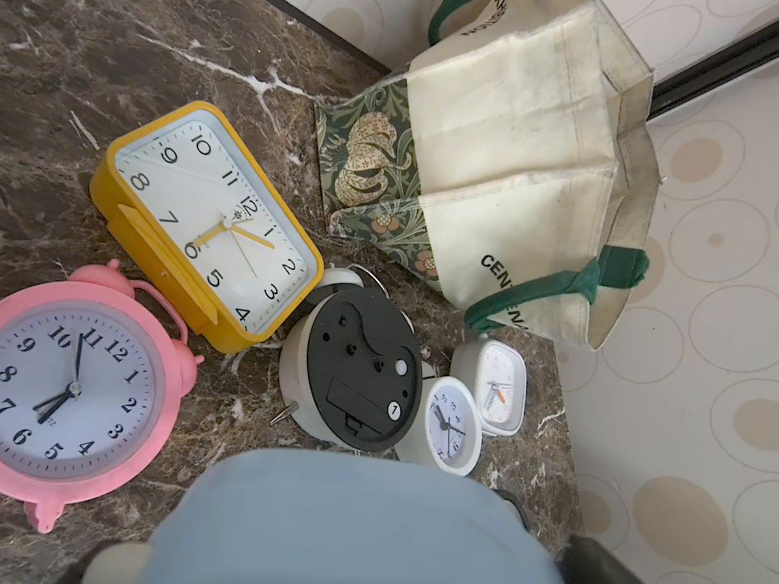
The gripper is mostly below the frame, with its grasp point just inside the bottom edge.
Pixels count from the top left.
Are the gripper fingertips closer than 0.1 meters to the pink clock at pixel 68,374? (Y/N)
N
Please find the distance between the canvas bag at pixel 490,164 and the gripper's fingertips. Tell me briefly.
Approximately 0.329 meters.
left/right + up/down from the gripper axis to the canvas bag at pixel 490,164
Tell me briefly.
You'd move 0.119 meters to the right and 0.029 meters up.
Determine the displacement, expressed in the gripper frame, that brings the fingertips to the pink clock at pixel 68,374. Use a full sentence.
Move the gripper 0.145 meters to the left, 0.043 meters down and 0.131 meters forward.
